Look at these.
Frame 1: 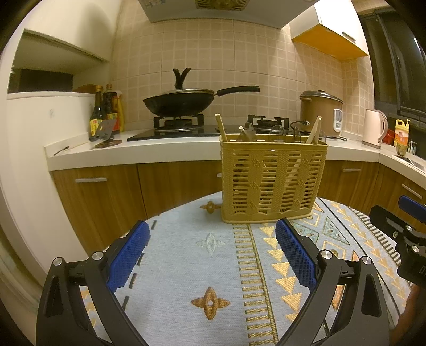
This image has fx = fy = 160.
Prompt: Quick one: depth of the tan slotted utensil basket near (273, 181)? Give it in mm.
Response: 246 millimeters

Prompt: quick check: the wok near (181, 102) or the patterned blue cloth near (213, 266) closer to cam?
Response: The patterned blue cloth

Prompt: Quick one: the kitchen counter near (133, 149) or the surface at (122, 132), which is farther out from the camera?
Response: The surface at (122, 132)

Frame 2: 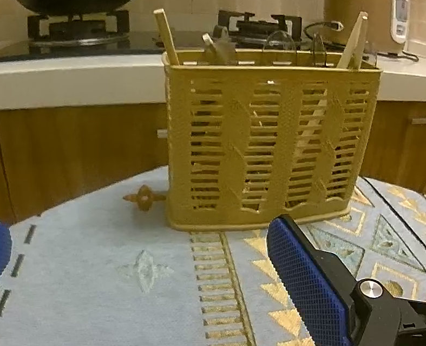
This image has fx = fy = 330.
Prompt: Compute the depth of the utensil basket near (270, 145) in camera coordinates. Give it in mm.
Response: 262 millimeters

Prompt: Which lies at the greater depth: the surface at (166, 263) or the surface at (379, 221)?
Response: The surface at (379, 221)

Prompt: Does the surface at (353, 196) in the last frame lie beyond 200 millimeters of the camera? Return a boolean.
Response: True

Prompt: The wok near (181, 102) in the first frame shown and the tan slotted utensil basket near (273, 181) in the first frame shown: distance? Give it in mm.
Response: 468 millimeters

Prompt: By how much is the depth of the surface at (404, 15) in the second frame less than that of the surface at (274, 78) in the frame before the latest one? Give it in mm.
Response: 164 millimeters

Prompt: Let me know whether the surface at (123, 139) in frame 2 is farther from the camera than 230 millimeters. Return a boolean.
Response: True

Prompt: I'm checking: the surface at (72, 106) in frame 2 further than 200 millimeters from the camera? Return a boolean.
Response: True

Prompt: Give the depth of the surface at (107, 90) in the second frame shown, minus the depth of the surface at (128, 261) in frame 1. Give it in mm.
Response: 316 millimeters

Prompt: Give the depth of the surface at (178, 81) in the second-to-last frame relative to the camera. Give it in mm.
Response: 581 millimeters

